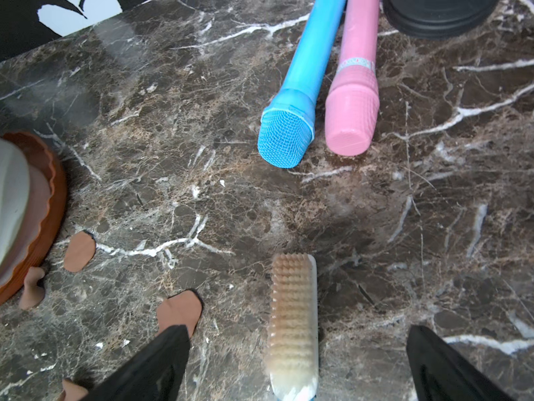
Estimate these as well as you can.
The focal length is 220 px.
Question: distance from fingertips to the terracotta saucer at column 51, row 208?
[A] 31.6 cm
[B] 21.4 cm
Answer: [A] 31.6 cm

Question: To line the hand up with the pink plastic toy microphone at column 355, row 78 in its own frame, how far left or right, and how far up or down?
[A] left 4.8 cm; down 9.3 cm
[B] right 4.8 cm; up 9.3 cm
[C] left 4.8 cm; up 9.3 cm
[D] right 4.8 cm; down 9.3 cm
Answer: [B] right 4.8 cm; up 9.3 cm

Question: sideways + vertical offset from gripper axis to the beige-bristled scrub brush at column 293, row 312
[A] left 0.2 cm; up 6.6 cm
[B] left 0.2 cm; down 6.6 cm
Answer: [B] left 0.2 cm; down 6.6 cm

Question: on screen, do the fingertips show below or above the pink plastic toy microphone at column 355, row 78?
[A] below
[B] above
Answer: [A] below

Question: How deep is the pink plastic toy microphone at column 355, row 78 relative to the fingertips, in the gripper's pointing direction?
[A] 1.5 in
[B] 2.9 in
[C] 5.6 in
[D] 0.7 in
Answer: [C] 5.6 in

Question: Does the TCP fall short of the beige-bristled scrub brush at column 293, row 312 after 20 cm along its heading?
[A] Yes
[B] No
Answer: [B] No

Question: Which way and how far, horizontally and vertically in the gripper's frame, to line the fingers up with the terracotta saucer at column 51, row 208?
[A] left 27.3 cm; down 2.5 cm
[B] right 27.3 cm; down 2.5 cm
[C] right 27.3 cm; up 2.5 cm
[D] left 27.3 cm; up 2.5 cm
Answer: [A] left 27.3 cm; down 2.5 cm

